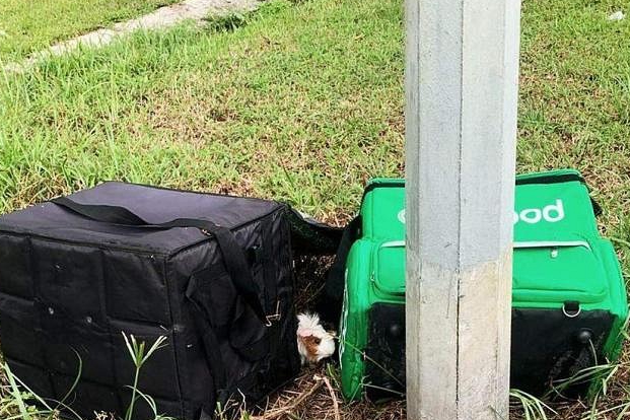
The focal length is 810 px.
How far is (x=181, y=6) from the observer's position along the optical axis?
230 inches

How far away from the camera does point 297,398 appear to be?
2.09 meters

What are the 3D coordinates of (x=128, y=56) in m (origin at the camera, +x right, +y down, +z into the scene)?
(-1.00, -0.82, 4.32)

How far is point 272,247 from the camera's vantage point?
204cm

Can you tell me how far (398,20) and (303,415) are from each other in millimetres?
3346

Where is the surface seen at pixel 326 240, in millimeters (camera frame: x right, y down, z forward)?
(33, 93, 2415)

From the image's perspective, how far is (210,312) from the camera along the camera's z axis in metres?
1.85

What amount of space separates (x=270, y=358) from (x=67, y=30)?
371 centimetres

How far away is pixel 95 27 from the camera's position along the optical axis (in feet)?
17.2

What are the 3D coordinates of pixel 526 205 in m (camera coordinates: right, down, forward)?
(0.55, -0.01, 2.12)

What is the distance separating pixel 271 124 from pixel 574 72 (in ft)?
4.80

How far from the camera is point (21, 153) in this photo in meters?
3.05

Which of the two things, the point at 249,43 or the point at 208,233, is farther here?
the point at 249,43

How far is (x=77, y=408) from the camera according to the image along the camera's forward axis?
1990mm

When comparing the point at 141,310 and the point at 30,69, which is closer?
the point at 141,310

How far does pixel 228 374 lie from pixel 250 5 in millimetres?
4481

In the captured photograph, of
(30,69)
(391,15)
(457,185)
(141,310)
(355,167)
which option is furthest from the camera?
(391,15)

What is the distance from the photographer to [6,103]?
11.7 feet

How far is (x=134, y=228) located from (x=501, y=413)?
0.92 m

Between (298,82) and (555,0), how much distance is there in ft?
5.85

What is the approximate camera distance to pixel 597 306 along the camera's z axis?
5.95 feet

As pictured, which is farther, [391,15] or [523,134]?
[391,15]

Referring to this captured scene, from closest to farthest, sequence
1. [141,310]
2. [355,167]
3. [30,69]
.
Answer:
[141,310]
[355,167]
[30,69]
